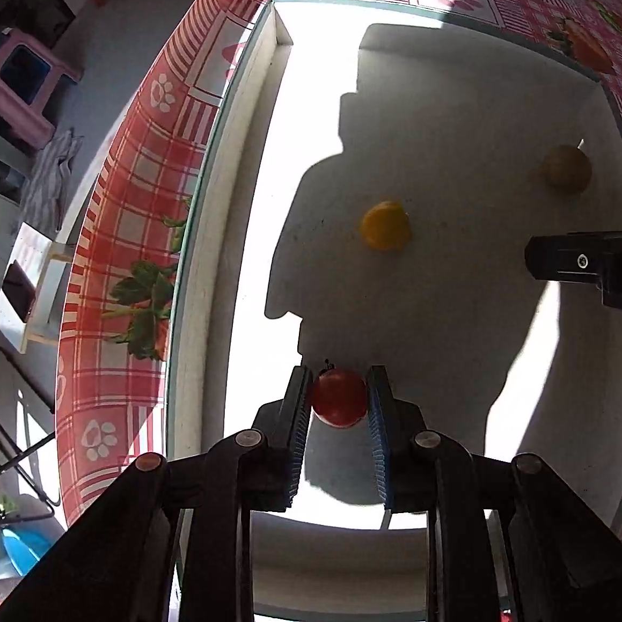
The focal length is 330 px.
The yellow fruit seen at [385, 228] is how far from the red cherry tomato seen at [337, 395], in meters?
0.064 m
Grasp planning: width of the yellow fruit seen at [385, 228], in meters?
0.019 m
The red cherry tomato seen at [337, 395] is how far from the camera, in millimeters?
115 mm
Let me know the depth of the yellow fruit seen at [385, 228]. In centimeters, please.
12.2 cm
